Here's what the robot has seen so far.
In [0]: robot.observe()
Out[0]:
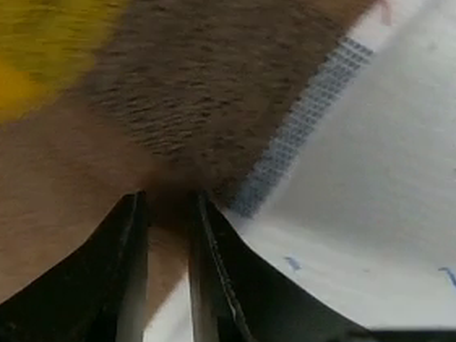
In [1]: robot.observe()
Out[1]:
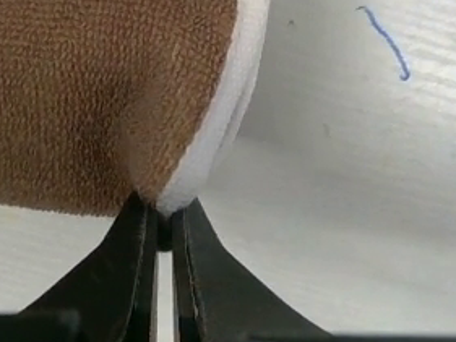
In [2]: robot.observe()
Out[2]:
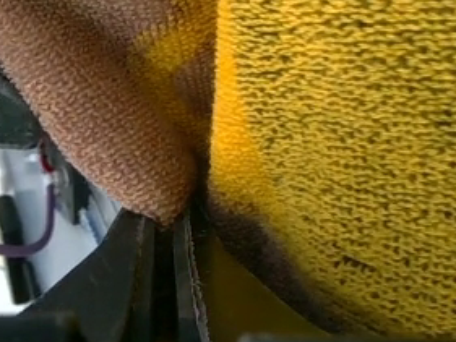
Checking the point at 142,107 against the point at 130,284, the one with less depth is the point at 130,284.
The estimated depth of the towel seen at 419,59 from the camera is 3 inches.
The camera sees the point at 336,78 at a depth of 3 inches.
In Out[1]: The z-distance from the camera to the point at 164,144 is 5 inches.
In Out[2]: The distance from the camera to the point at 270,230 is 5 inches.
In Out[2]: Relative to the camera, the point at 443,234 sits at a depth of 3 inches.
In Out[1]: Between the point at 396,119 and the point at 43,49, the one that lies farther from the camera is the point at 396,119.
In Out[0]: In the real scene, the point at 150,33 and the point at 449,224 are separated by 3 inches, point to point.
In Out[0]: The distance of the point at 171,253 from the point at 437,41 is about 3 inches.
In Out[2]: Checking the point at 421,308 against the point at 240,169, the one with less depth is the point at 421,308.
